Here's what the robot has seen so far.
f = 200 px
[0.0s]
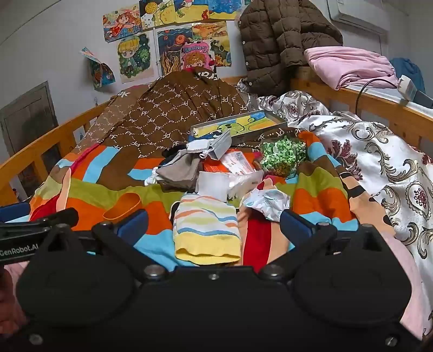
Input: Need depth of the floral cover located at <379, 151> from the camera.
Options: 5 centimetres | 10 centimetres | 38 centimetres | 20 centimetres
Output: 38 centimetres
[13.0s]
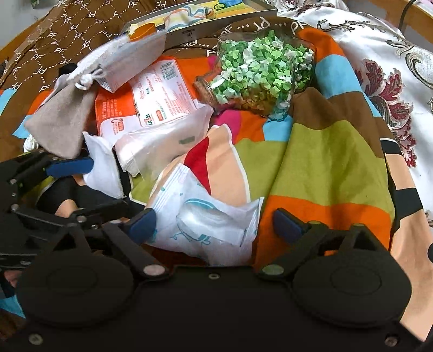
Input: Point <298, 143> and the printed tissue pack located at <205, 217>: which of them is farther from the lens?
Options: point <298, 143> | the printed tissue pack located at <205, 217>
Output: point <298, 143>
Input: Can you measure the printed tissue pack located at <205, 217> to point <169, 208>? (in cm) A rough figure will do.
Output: 3 centimetres.
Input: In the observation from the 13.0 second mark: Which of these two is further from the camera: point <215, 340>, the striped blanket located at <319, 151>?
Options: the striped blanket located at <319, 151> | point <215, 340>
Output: the striped blanket located at <319, 151>
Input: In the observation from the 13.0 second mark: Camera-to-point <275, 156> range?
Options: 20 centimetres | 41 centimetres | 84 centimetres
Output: 20 centimetres
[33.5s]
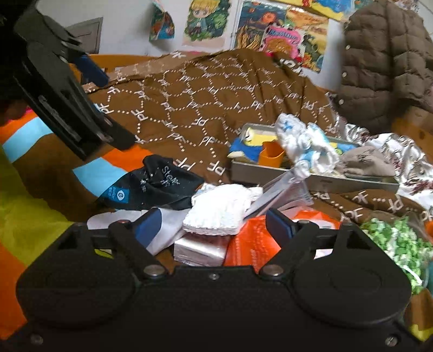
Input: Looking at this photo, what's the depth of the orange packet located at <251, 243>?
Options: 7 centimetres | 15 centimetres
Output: 15 centimetres
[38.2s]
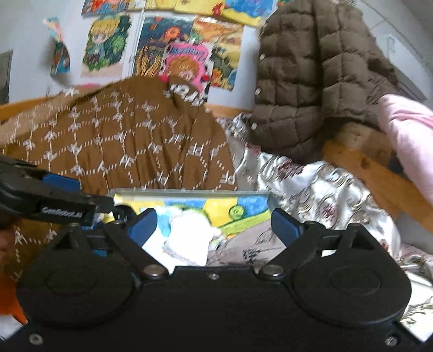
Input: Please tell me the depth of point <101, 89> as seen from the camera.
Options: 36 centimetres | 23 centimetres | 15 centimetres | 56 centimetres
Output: 56 centimetres
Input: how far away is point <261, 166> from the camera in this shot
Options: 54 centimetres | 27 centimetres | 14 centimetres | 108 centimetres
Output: 54 centimetres
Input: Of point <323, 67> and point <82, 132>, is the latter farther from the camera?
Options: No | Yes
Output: No
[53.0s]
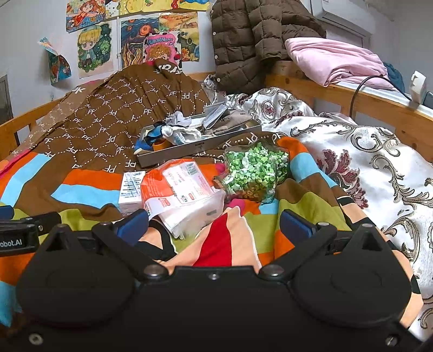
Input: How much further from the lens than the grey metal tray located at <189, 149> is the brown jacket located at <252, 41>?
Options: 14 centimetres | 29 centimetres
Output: 29 centimetres
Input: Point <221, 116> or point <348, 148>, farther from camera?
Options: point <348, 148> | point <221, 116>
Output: point <221, 116>
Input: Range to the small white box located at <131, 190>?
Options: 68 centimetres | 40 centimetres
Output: 40 centimetres
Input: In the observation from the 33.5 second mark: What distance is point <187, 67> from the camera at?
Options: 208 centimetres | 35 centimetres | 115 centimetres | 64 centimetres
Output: 64 centimetres
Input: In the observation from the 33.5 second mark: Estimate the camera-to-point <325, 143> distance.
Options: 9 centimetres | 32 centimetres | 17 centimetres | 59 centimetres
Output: 32 centimetres
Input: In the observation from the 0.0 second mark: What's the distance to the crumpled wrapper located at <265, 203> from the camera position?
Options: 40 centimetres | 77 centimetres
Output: 40 centimetres
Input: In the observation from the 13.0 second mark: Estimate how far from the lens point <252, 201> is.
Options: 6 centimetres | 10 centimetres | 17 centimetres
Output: 17 centimetres
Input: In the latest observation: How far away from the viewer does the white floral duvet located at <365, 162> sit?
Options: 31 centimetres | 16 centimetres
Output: 31 centimetres
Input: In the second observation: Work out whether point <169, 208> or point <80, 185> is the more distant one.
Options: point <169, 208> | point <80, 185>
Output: point <80, 185>
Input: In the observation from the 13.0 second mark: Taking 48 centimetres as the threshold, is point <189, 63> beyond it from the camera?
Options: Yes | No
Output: No
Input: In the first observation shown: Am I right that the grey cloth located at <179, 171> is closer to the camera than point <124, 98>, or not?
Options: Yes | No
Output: Yes
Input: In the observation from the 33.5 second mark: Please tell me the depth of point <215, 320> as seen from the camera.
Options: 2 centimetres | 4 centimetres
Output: 4 centimetres
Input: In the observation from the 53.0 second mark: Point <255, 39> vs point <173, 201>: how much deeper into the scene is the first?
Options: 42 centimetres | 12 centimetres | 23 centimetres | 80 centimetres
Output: 42 centimetres
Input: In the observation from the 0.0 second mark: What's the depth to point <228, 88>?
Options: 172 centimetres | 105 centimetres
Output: 105 centimetres
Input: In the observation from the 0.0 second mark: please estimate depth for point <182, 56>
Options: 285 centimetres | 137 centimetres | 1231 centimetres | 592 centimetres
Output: 137 centimetres
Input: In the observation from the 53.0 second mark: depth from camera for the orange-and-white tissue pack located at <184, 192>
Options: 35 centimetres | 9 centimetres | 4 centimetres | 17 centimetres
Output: 35 centimetres
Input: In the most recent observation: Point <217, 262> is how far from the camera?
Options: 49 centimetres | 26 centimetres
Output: 26 centimetres
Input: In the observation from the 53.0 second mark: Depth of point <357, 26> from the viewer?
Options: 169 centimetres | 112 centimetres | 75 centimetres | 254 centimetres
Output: 112 centimetres
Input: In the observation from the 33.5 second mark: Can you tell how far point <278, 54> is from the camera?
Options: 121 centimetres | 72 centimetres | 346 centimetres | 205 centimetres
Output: 72 centimetres
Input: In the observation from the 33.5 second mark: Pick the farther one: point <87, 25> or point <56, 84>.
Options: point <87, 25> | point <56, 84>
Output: point <87, 25>
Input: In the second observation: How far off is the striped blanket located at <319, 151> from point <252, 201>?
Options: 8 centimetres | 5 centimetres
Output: 8 centimetres
